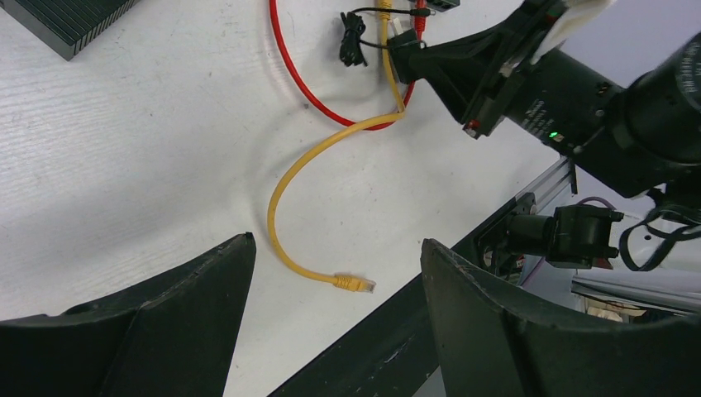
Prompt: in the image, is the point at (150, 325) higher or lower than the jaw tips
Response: In the image, the point at (150, 325) appears lower than the jaw tips.

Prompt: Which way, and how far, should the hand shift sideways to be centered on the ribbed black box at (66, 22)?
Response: It comes to 5.7 in left.

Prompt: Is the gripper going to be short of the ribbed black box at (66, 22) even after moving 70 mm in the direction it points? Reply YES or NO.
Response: YES

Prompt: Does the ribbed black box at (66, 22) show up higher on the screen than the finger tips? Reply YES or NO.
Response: YES.

